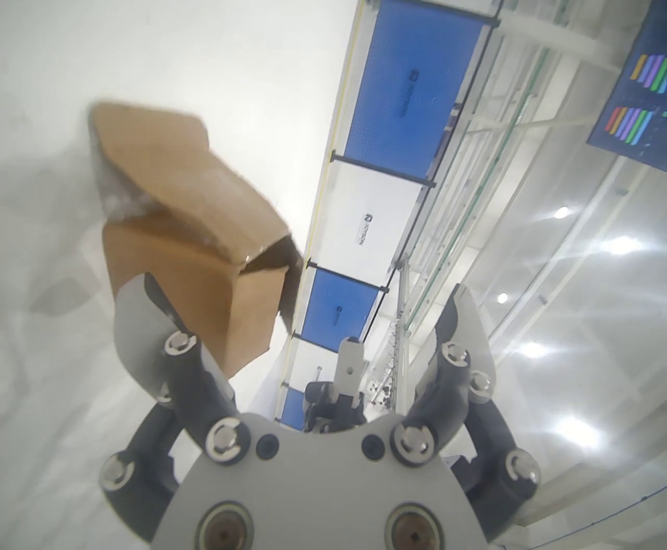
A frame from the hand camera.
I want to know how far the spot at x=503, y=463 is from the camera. ~2.8 inches
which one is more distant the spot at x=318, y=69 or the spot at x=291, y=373 the spot at x=291, y=373
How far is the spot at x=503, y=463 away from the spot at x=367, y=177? ~124.9 inches
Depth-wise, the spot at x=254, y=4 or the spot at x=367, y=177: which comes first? the spot at x=254, y=4
